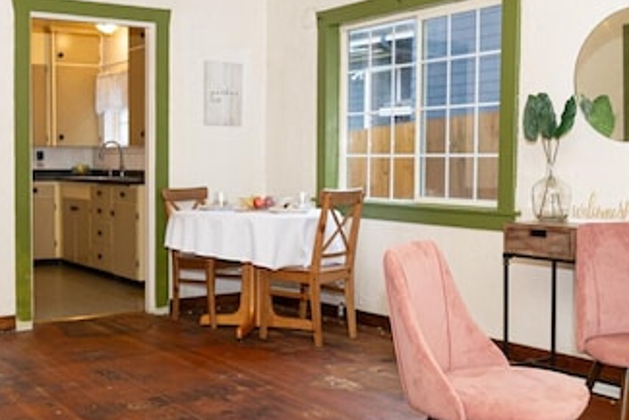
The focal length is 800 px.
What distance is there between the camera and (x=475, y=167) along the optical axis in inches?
200

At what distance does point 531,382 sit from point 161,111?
4.26 m

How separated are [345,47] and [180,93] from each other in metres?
1.31

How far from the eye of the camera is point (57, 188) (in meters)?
8.59

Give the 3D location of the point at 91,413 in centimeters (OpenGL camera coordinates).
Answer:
(-102, -93, -360)

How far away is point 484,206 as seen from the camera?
4973mm

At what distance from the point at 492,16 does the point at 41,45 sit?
529cm

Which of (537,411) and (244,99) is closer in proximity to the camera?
(537,411)

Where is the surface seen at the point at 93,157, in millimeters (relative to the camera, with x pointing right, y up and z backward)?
(-2553, 604, -9088)

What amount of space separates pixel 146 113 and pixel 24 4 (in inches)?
48.4

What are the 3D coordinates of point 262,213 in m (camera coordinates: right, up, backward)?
(-0.34, -0.02, -5.20)

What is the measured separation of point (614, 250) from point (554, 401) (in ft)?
4.26

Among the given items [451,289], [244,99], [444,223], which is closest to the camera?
[451,289]

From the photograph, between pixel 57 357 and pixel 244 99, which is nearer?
pixel 57 357

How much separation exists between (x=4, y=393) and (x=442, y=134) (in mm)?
3107

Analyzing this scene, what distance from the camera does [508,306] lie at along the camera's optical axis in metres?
4.52

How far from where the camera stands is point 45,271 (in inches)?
321

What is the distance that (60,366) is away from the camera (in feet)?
14.5

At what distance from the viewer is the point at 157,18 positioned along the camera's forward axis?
5.98 m

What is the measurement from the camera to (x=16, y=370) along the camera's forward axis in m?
4.33

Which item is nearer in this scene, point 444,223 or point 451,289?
point 451,289

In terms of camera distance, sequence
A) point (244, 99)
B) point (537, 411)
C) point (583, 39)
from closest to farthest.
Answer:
point (537, 411), point (583, 39), point (244, 99)

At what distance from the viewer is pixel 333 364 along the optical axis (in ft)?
15.0
